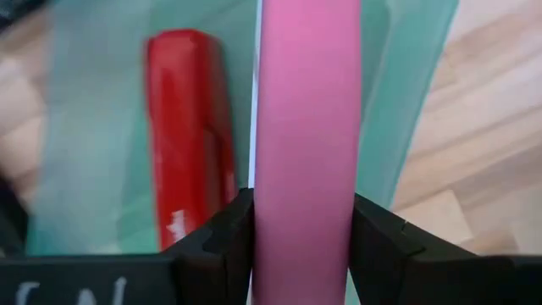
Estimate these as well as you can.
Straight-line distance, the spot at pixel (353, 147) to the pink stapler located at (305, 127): 0.016m.
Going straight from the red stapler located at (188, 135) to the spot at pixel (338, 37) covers 0.101m.
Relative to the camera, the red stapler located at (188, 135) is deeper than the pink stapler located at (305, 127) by 0.072m.
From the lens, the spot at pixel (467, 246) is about 0.206m away.
